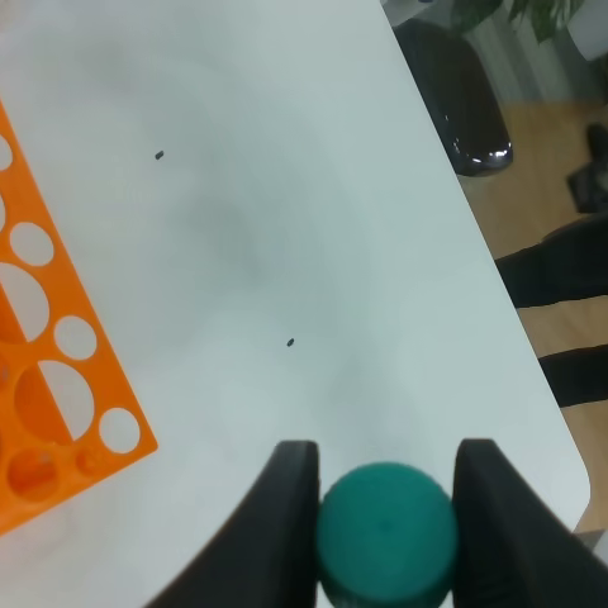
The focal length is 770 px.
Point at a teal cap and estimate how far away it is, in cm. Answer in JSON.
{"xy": [386, 544], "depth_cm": 10.6}
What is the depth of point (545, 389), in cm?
68.3
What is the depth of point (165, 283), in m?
0.38
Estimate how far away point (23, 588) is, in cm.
27.9
